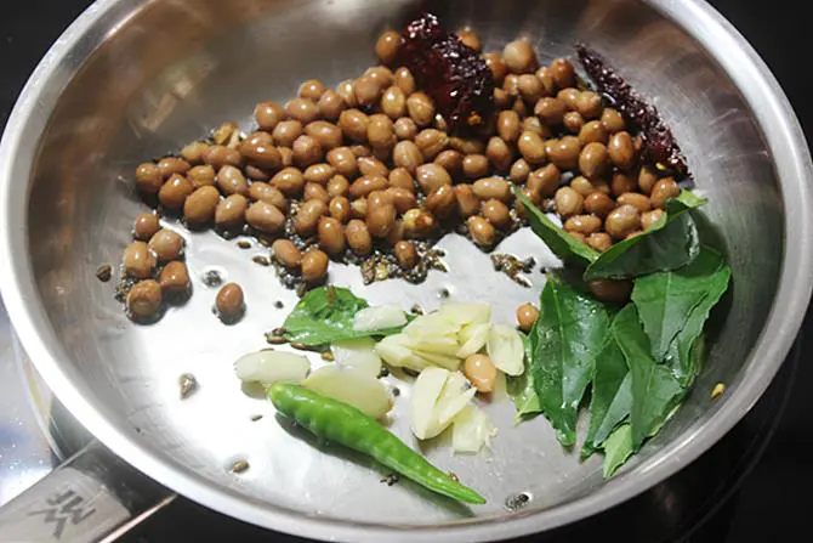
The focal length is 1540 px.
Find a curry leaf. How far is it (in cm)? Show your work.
Location: (566, 352)
Edge pixels: (559, 441), (572, 287)
Size in the image = sqrt((572 - 559)^2 + (441 - 287)^2) = 155 px
Physical size ≈ 4.6 cm
Depth = focal length * physical size / size in the image = 1540 * 4.6 / 155 = 45.7 cm
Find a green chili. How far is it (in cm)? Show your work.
Location: (363, 439)
Edge pixels: (271, 388), (484, 502)
Size in the image = sqrt((484 - 271)^2 + (502 - 388)^2) = 242 px
Physical size ≈ 6.9 cm
Depth = focal length * physical size / size in the image = 1540 * 6.9 / 242 = 43.9 cm
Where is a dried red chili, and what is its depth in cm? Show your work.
Location: (635, 112)
Edge pixels: (578, 44), (688, 176)
Size in the image = sqrt((688 - 578)^2 + (176 - 44)^2) = 172 px
Physical size ≈ 5.7 cm
Depth = focal length * physical size / size in the image = 1540 * 5.7 / 172 = 51.0 cm
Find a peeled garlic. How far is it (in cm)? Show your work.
Location: (351, 389)
Edge pixels: (311, 374), (391, 403)
Size in the image = sqrt((391 - 311)^2 + (403 - 374)^2) = 85 px
Physical size ≈ 2.5 cm
Depth = focal length * physical size / size in the image = 1540 * 2.5 / 85 = 45.3 cm
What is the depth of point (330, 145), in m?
0.51
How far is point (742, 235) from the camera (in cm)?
48.5
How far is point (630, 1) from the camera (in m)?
0.51
